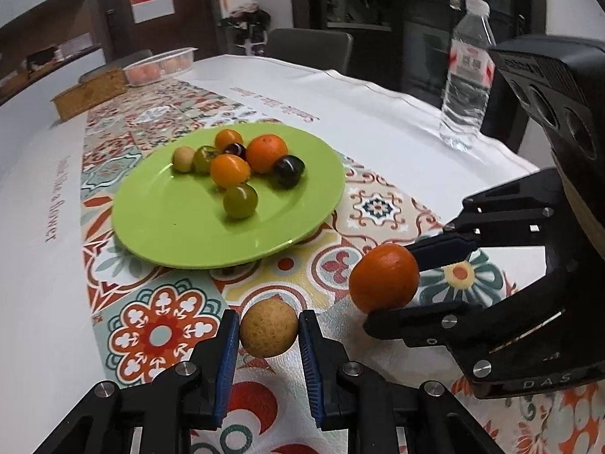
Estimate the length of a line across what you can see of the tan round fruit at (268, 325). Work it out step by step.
Physical size ≈ 2.5 cm
Edge pixels: (260, 301), (278, 355)
Size in the image = √((278 − 260)² + (355 − 301)²) = 57 px
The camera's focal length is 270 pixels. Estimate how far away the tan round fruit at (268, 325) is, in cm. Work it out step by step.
Distance = focal length × physical size / size in the image = 270 × 2.5 / 57 = 11.8 cm
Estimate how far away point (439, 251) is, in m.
0.131
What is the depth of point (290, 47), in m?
0.666
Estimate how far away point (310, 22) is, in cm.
140.3
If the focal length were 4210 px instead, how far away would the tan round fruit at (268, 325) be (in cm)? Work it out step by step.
Distance = focal length × physical size / size in the image = 4210 × 2.5 / 57 = 184.6 cm
